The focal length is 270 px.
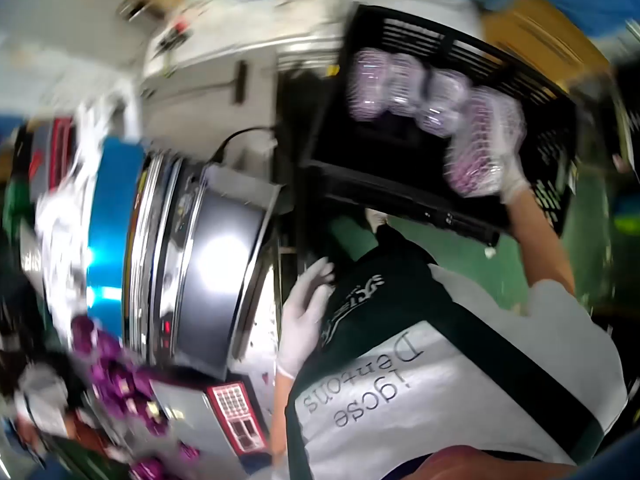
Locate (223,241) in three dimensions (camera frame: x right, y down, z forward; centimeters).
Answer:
(-18.7, 0.2, 49.7)

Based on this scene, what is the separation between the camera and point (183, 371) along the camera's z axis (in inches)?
27.60

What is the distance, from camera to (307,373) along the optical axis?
294 millimetres

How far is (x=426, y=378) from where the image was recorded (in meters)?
0.192

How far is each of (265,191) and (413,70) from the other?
1.505ft

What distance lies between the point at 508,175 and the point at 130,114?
0.874 metres

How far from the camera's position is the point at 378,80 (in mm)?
545

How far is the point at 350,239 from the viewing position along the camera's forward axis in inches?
49.79

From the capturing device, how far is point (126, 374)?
71.8 cm

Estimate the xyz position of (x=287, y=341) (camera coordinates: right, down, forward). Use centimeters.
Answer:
(-4.5, 14.1, 35.4)

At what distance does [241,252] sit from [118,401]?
860mm

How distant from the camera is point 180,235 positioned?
49.4 cm

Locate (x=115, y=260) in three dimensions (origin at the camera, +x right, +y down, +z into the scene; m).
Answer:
(-0.442, 0.042, 0.456)

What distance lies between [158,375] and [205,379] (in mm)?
171

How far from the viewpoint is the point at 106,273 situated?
47.2cm

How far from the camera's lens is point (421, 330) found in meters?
0.226
